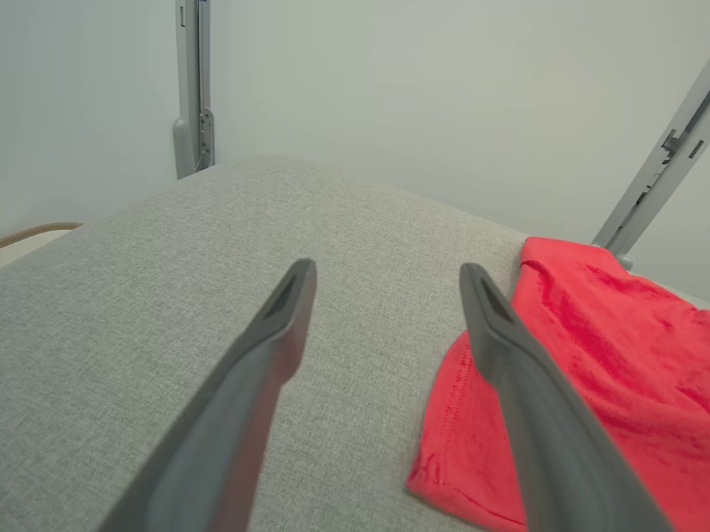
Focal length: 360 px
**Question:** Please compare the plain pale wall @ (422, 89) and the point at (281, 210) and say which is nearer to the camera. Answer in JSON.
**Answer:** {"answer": "point at (281, 210)"}

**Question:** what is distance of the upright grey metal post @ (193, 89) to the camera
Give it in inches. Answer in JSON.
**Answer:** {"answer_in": 32}

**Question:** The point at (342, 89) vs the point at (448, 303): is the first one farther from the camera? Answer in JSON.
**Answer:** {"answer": true}

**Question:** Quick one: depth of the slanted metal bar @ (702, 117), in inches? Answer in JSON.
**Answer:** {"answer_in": 23}

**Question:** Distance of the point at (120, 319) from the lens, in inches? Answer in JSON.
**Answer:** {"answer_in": 9}

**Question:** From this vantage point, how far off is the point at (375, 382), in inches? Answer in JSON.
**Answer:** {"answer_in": 9}

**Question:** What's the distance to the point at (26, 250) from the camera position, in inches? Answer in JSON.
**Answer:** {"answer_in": 22}

